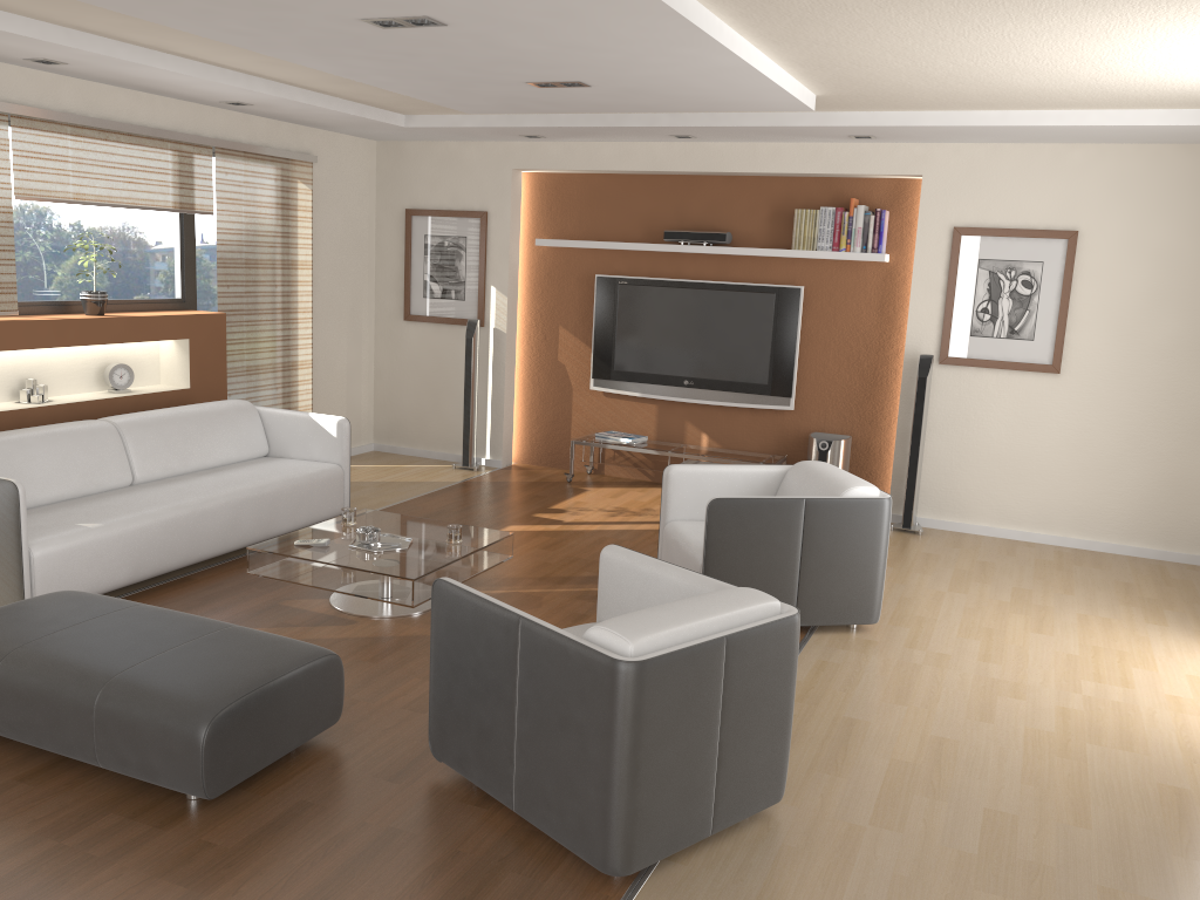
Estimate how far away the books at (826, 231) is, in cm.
716.6
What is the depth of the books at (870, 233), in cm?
705.2
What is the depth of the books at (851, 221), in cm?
709.6
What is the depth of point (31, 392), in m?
5.72
